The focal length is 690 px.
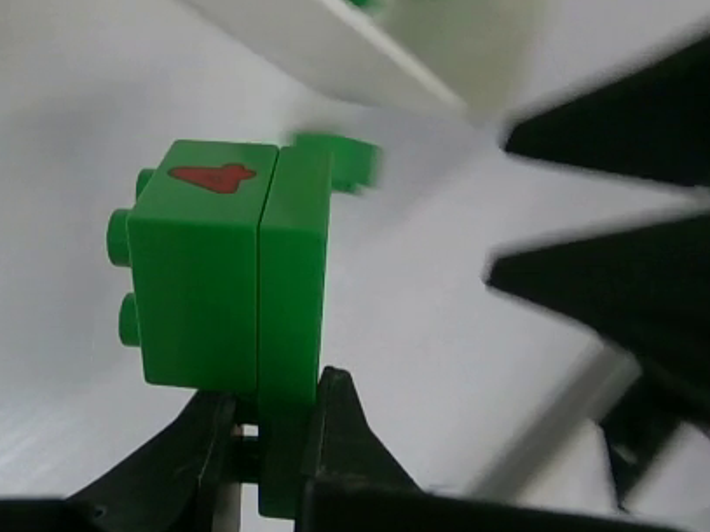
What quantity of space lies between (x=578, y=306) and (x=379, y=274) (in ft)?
0.666

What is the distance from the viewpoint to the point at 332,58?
25.5 cm

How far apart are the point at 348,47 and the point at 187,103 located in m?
0.089

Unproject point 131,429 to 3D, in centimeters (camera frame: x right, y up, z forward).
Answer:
(-10.0, -7.3, 29.4)

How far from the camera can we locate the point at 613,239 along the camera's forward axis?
0.578ft

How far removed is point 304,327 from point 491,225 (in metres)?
0.359

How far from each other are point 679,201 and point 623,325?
0.499 meters

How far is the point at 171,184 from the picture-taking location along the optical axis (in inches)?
4.19

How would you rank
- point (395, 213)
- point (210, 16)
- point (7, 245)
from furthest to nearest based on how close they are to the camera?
1. point (395, 213)
2. point (210, 16)
3. point (7, 245)

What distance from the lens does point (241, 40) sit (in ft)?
0.942

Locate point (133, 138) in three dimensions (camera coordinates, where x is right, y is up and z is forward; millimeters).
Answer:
(-92, 53, 279)

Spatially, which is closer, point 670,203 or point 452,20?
point 452,20

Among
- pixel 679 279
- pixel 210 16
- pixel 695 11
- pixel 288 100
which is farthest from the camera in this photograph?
pixel 695 11

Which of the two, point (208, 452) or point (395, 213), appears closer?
point (208, 452)

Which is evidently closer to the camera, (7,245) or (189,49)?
(7,245)

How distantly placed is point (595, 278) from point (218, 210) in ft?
0.385

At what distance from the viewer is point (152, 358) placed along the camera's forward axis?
111 millimetres

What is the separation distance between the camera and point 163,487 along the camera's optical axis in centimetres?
8.0

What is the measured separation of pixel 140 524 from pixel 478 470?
1.473 feet

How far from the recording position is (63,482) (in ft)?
0.902

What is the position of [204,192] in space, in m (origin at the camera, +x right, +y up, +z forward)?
(-0.023, 0.011, 0.105)

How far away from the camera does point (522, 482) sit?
0.525 metres

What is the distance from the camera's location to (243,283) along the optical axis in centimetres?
10.3
